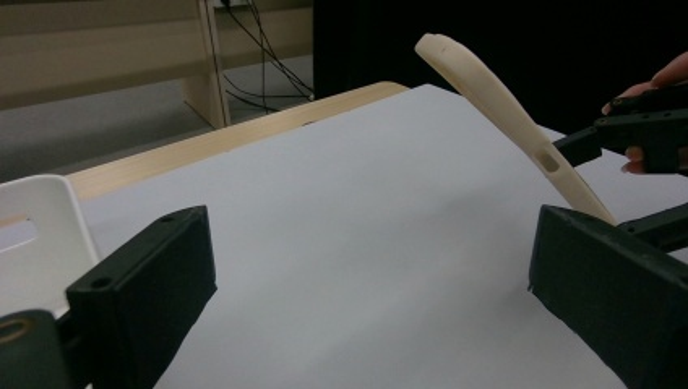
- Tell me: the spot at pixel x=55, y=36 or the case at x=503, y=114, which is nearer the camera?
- the case at x=503, y=114
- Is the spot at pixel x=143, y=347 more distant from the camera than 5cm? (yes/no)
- yes
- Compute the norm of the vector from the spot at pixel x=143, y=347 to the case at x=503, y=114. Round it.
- 15cm
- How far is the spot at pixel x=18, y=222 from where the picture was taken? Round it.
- 32cm
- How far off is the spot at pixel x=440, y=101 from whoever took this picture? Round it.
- 59cm
